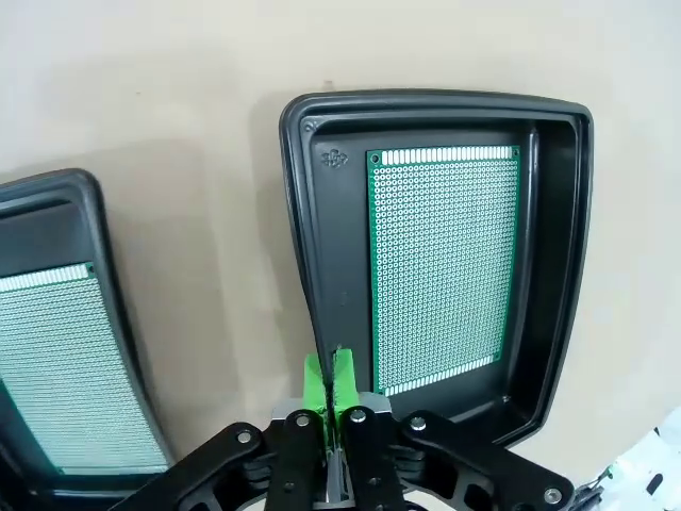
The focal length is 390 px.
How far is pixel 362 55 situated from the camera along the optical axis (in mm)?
132

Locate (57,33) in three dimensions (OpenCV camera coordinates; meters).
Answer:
(-0.104, -0.084, 0.095)

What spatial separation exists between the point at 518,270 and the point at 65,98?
205 millimetres

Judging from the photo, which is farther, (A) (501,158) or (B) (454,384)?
(B) (454,384)

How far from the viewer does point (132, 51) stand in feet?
0.355

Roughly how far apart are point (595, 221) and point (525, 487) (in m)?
0.185

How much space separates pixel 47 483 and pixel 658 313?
0.483 metres

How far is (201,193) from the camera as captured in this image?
13.2 cm

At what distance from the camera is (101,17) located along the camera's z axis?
0.099m

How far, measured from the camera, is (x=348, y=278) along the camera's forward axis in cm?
14.4

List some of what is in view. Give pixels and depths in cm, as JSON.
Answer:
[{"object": "BCB", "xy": [446, 267], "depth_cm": 15.6}]

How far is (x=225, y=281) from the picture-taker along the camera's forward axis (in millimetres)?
145

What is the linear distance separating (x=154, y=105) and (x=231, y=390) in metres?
0.122

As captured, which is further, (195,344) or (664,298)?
(664,298)

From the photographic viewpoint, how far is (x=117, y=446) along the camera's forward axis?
0.155m

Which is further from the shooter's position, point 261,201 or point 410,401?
point 410,401

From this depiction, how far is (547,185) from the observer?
0.501 feet

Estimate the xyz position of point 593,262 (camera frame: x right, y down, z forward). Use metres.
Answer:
(0.160, 0.001, 0.207)
